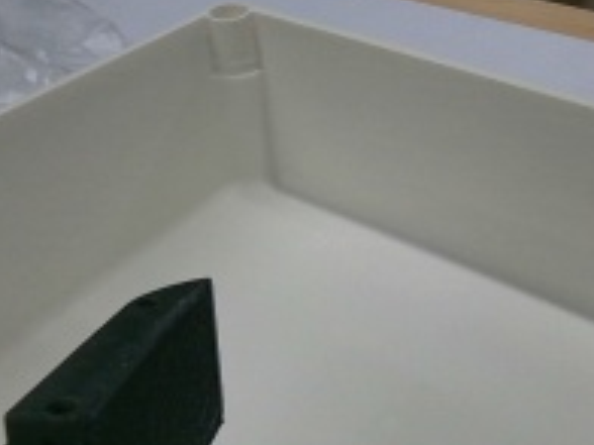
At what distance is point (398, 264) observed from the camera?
268mm

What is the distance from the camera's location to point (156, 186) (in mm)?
285

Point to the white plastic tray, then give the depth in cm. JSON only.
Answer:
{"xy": [498, 198], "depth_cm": 23.8}

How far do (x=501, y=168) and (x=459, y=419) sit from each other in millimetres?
91

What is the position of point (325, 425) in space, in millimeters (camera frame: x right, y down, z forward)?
(10, 66, 212)

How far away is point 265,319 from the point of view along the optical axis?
253 mm

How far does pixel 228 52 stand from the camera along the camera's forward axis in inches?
11.16

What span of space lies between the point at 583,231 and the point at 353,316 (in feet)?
0.296

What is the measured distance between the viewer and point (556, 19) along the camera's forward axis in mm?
466

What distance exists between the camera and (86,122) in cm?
25.4

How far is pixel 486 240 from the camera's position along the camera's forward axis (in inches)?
9.82

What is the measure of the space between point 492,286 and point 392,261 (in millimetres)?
43

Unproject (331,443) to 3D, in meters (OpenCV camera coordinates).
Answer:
(0.011, 0.071, 0.207)

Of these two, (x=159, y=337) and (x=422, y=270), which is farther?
(x=422, y=270)

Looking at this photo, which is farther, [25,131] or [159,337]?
[25,131]

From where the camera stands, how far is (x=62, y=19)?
41.9cm

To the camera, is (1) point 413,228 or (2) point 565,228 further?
(1) point 413,228

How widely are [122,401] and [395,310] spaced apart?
182mm
